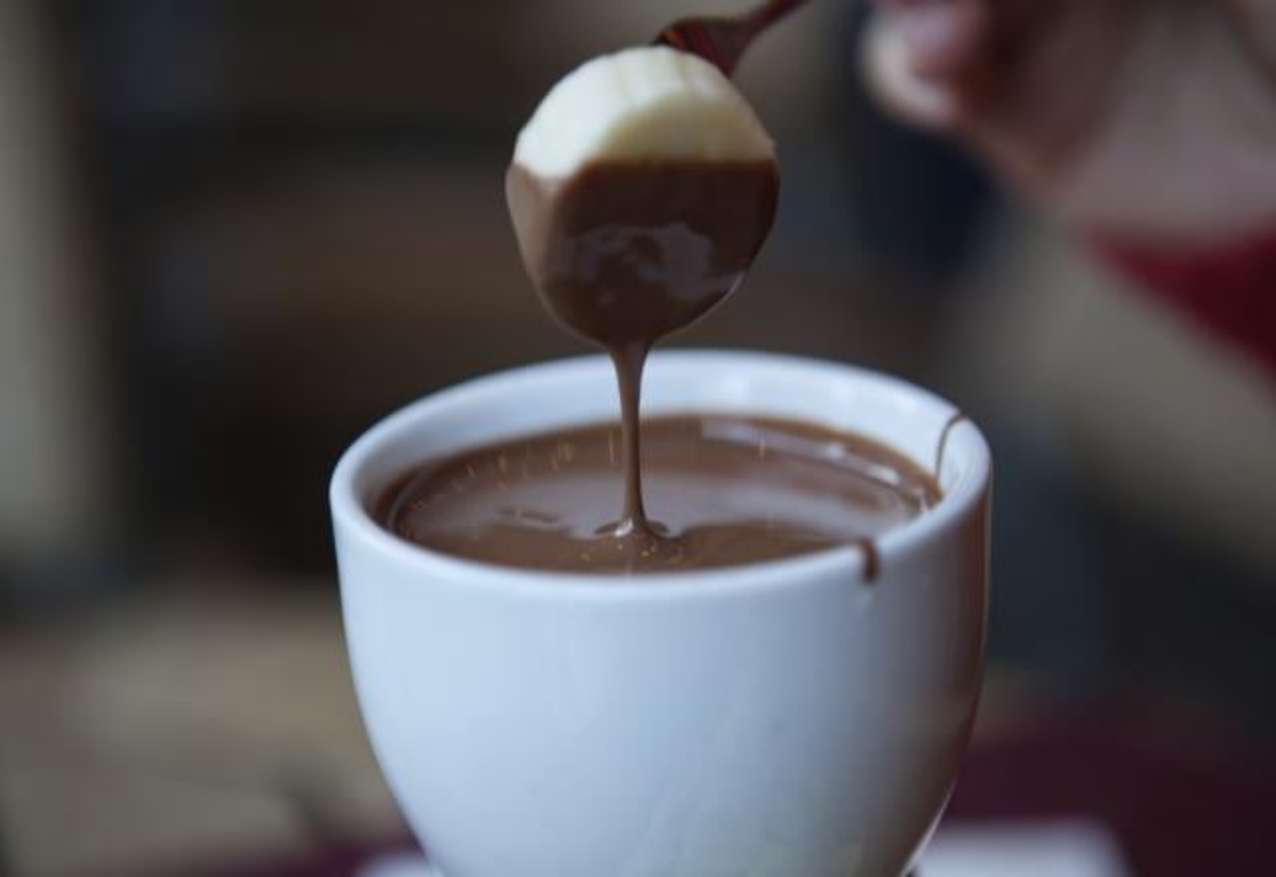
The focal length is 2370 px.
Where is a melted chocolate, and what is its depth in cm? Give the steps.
Location: (684, 495)
Edges: (373, 511), (936, 487)
Size in pixels = √((936 − 373)² + (511 − 487)²) = 564 px
True size ≈ 7.7 cm
Distance = focal length × true size ÷ size in pixels = 2370 × 7.7 ÷ 564 = 32.4 cm
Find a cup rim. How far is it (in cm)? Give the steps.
Location: (646, 583)
Edges: (329, 499), (987, 481)
Size in pixels = √((987 − 329)² + (499 − 481)²) = 658 px
True size ≈ 7.7 cm
Distance = focal length × true size ÷ size in pixels = 2370 × 7.7 ÷ 658 = 27.7 cm
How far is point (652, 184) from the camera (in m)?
0.295
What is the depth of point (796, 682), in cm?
27.4
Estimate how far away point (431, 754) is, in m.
0.289
